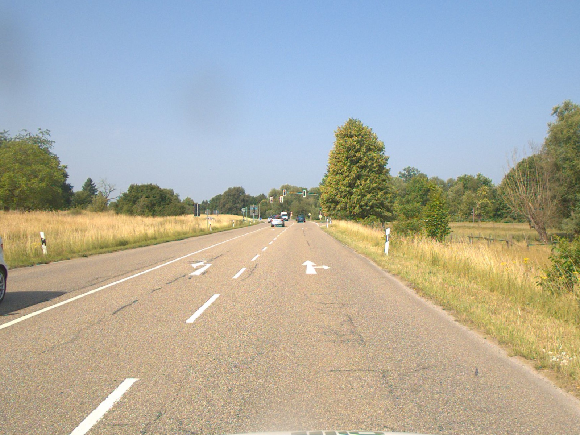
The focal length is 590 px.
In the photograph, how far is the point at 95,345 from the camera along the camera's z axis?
22.4ft

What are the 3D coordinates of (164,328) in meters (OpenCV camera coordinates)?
(-1.67, 1.42, 7.86)

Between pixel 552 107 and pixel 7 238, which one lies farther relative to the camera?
pixel 552 107

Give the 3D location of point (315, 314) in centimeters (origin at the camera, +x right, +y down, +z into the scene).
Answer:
(40, 143, 908)

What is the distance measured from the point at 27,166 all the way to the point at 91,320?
5484 cm

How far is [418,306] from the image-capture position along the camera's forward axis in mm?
9841

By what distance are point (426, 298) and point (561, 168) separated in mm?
70765

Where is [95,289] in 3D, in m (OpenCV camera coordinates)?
(-3.98, 1.40, 12.14)

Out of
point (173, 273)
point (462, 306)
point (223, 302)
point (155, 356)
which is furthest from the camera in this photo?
point (173, 273)

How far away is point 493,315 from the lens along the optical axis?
8.23 metres

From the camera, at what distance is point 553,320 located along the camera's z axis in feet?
30.0

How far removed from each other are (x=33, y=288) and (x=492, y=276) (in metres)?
10.2

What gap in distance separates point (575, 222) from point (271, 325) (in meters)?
71.6

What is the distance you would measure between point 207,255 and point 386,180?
2258 inches

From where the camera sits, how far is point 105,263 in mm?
19382

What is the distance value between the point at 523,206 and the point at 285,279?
7010 cm

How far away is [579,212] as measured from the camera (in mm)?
72221

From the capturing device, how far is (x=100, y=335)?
754cm

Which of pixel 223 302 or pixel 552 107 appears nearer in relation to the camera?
pixel 223 302

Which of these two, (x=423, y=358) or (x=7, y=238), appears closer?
(x=423, y=358)

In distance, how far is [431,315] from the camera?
8927 millimetres

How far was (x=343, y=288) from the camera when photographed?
12.2 m

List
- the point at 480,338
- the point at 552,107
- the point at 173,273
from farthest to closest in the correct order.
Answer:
the point at 552,107 → the point at 173,273 → the point at 480,338
